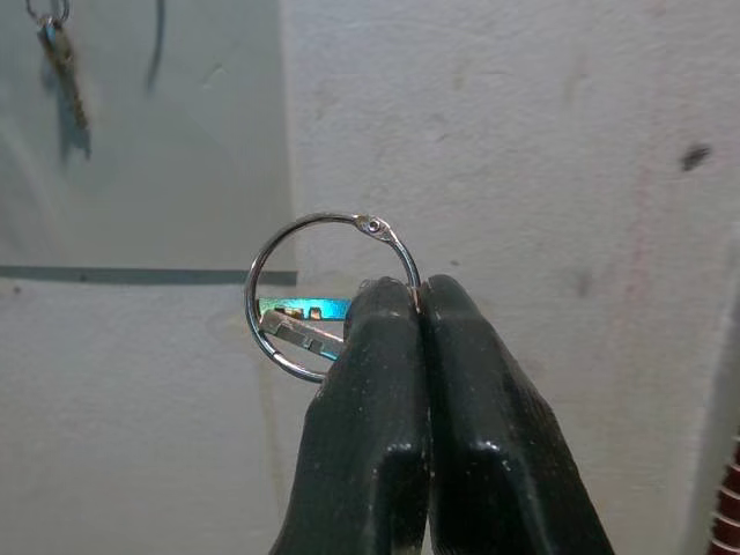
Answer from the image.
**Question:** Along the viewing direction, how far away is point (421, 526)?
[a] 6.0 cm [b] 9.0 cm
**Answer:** a

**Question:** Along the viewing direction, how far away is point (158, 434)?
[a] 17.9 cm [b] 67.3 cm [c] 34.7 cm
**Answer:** c

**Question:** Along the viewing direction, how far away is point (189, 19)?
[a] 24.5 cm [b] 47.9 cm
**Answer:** a

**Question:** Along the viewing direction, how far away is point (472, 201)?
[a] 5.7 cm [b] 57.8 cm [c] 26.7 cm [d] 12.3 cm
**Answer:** c

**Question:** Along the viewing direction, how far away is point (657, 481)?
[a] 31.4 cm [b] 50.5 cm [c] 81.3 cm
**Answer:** a

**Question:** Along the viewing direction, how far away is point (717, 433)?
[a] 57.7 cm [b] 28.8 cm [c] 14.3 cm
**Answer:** b

